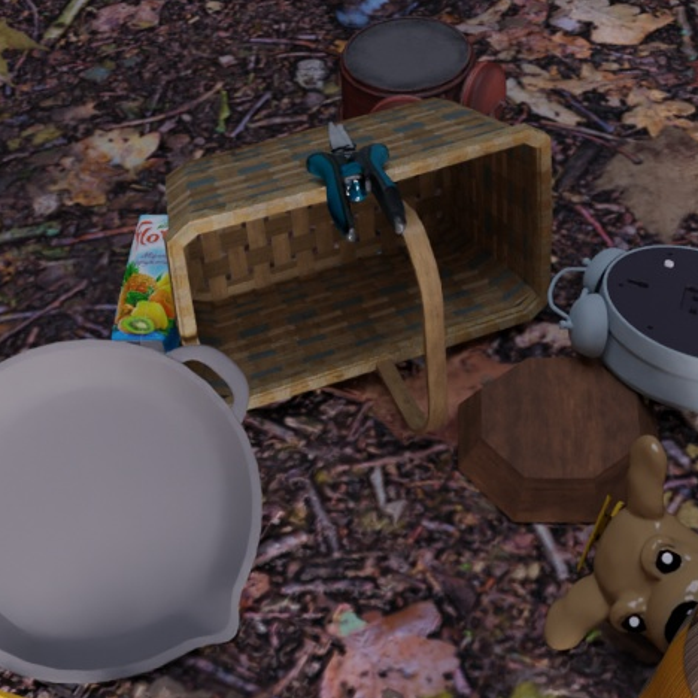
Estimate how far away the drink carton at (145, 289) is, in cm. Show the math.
Endpoints: (165, 214), (142, 343)
Real span ≈ 9.0 cm
Apparent span = sqrt((165 - 142)^2 + (343 - 214)^2) = 131 px
Focal length ≈ 1370 px
Distance from the camera = focal length * real span / apparent span = 1370 * 9.0 / 131 = 94.1 cm
